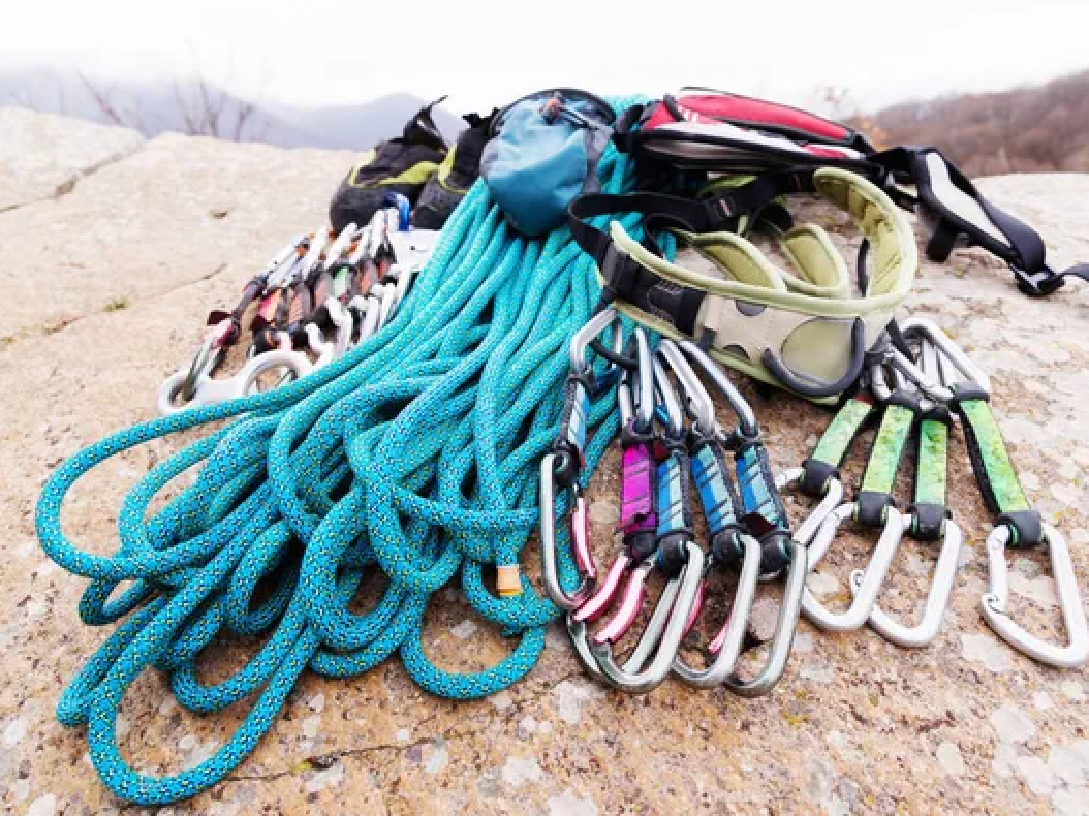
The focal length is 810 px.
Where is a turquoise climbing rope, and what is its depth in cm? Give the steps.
Location: (346, 503)
Opposite edges: (60, 719), (631, 224)
Size in the image = sqrt((631 - 60)^2 + (719 - 224)^2) = 756 px
Actual size: about 45.6 cm
Depth = focal length * actual size / size in the image = 810 * 45.6 / 756 = 48.9 cm
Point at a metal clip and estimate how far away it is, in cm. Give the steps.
Location: (1065, 602)
Opposite edges: (997, 527), (1073, 668)
Size in the image = sqrt((1073 - 997)^2 + (668 - 527)^2) = 160 px
Actual size: about 9.1 cm
Depth = focal length * actual size / size in the image = 810 * 9.1 / 160 = 46.1 cm
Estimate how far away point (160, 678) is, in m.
0.450
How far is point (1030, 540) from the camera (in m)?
0.506
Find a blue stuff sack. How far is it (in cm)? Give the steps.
Location: (546, 155)
Opposite edges: (507, 220), (583, 91)
Size in the image = sqrt((583 - 507)^2 + (220 - 91)^2) = 150 px
Actual size: about 15.3 cm
Depth = focal length * actual size / size in the image = 810 * 15.3 / 150 = 82.6 cm
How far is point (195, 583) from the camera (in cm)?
44.2
